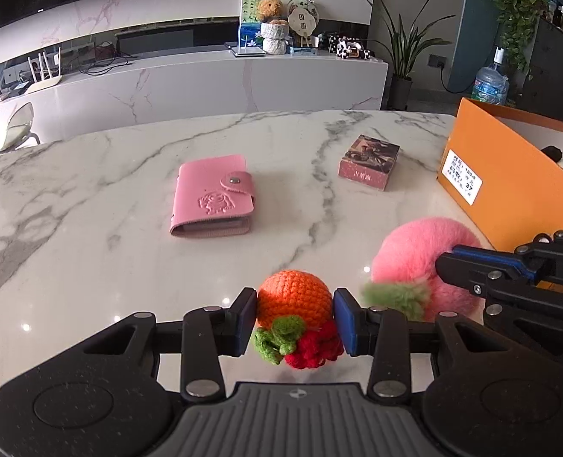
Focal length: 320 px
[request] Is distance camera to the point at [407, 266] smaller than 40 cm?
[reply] Yes.
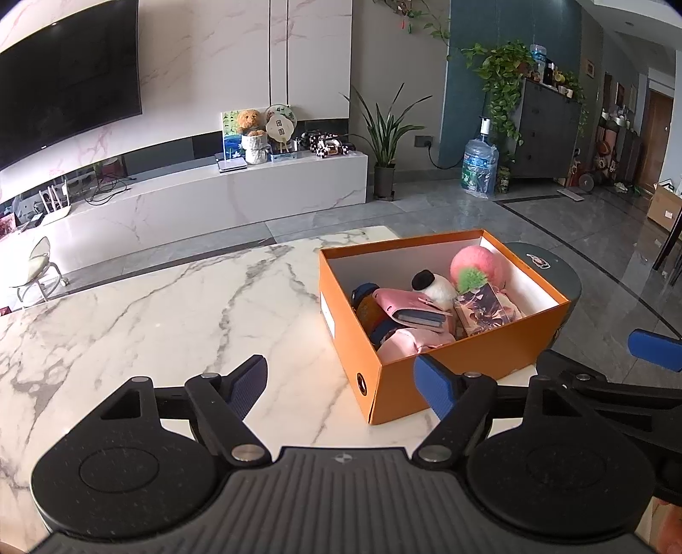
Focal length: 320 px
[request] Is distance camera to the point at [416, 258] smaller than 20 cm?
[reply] No.
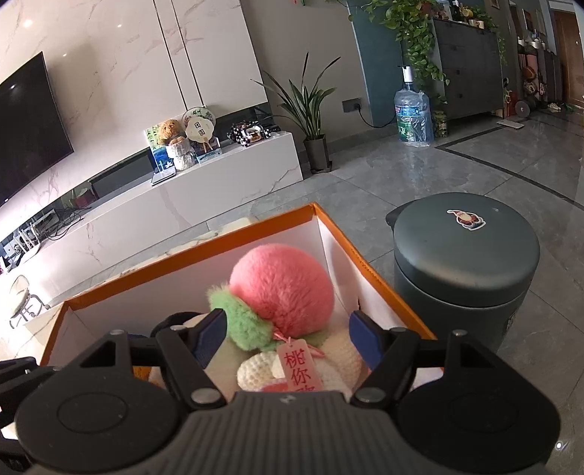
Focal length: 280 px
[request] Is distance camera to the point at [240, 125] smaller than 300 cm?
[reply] Yes.
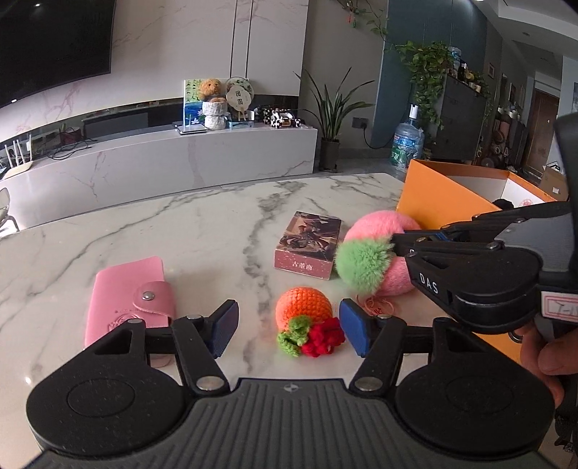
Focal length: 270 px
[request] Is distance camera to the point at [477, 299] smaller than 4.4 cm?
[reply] No.
